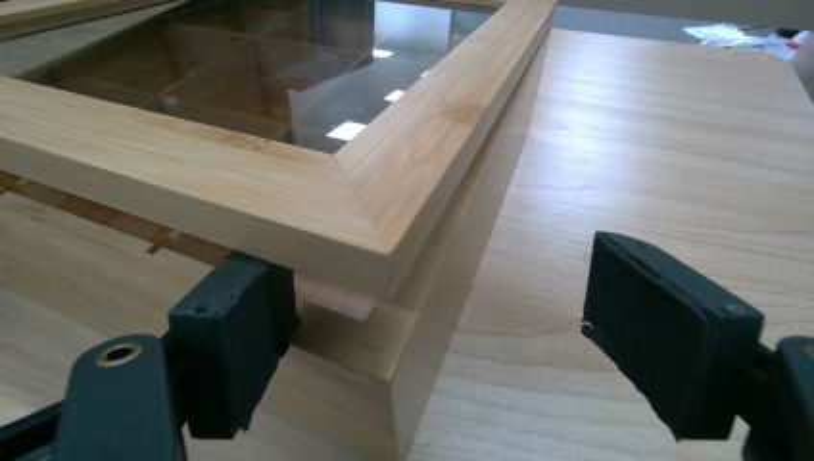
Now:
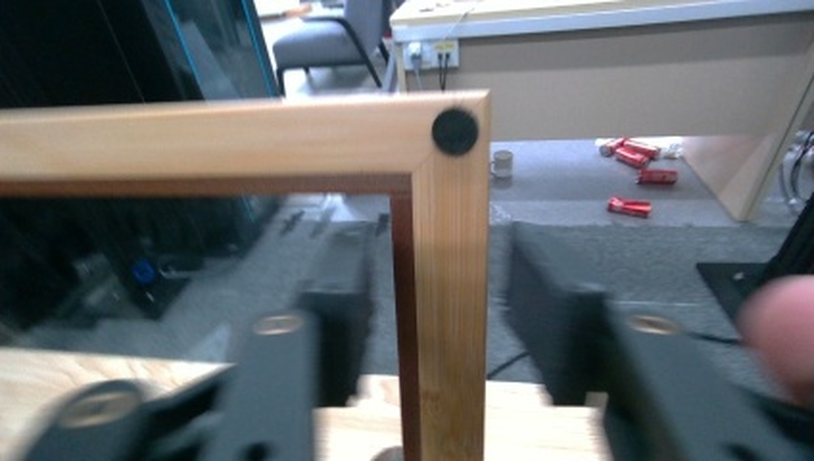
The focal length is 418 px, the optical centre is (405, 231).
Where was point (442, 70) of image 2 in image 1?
out of view
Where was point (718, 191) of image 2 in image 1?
out of view
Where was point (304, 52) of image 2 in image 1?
out of view
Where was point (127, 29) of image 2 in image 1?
out of view
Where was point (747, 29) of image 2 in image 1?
out of view
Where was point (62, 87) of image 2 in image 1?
out of view
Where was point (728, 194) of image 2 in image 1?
out of view
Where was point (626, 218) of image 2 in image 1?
hidden
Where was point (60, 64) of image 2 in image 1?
out of view
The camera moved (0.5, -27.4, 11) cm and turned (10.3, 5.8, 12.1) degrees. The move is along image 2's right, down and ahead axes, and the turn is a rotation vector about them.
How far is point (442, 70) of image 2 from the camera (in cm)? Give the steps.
Match in image 1: out of view, so can't triangulate
Estimated depth ~ 133.4 cm
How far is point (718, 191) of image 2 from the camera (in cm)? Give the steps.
Match in image 1: out of view, so can't triangulate
Estimated depth ~ 159.5 cm
